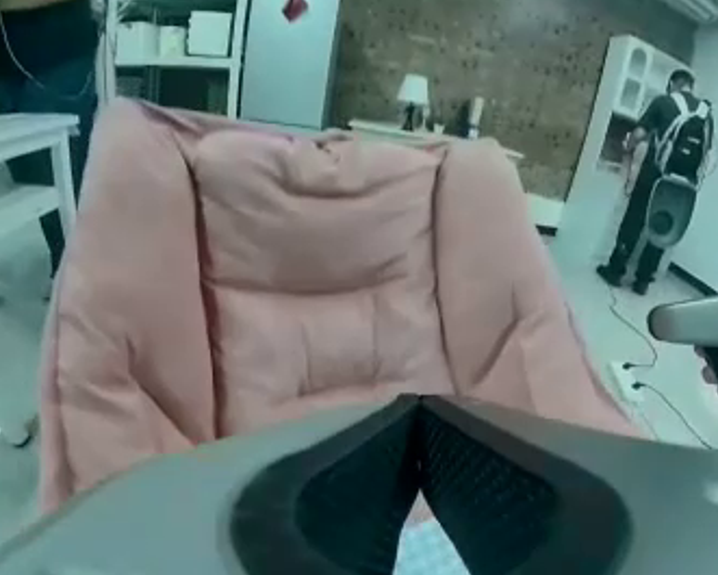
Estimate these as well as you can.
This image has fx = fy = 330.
(1) Estimate depth: pixel (621, 124).
Solution: 1.97 m.
(2) Give me the depth of pixel (385, 307).
Solution: 0.49 m.
(3) Compute the depth of pixel (348, 155) in camera coordinates.
Solution: 0.45 m.
(4) Estimate depth: pixel (625, 9).
Solution: 1.60 m.
(5) What's the camera depth reading for pixel (280, 74)?
Solution: 1.64 m.
(6) Work out how far pixel (541, 215) is from the camera's viewpoint.
Solution: 2.69 m.
(7) Distance of pixel (280, 74) relative to pixel (369, 109)?
Solution: 0.84 m.
